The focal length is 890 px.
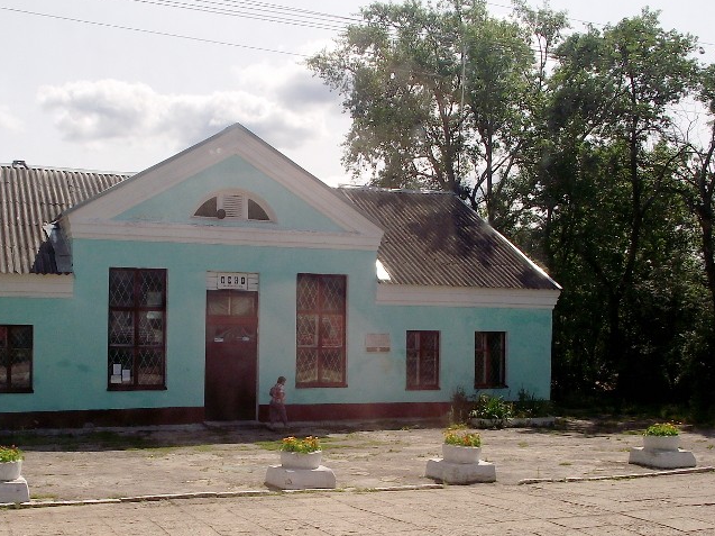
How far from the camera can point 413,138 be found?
115 feet

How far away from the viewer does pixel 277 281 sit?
19.7m

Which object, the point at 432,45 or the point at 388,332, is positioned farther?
the point at 432,45

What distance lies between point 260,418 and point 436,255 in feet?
21.4

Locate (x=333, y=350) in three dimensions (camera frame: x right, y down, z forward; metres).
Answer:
(-0.55, 1.89, 20.47)

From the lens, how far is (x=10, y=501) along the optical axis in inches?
388

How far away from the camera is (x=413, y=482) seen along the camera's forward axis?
1224cm

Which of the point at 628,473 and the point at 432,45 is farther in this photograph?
the point at 432,45

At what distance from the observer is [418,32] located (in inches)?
1389

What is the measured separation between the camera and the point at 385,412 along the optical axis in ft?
68.6

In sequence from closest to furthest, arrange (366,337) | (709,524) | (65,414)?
(709,524) → (65,414) → (366,337)

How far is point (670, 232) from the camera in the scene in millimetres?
29212

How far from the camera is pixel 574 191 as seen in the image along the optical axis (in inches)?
1104

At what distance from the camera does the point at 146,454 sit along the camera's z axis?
14721 millimetres

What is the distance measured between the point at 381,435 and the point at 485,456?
12.1 ft

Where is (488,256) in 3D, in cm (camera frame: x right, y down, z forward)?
(341, -27, 2380)

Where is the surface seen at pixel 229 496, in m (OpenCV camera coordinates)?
(-1.55, 2.77, 10.63)

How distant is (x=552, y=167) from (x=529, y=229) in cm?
412

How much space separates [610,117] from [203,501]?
20.2 metres

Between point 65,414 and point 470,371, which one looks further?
point 470,371

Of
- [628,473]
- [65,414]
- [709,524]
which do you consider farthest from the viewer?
[65,414]

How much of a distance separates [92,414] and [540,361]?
1153cm

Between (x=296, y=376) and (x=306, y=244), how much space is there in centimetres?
299
